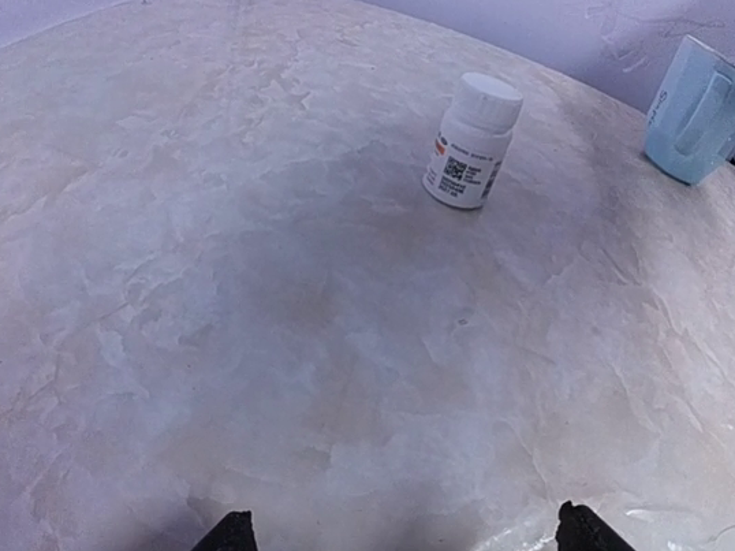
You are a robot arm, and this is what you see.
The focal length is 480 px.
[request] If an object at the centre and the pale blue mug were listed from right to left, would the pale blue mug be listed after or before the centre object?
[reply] before
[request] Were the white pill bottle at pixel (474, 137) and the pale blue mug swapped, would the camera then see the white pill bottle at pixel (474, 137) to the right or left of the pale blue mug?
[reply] right
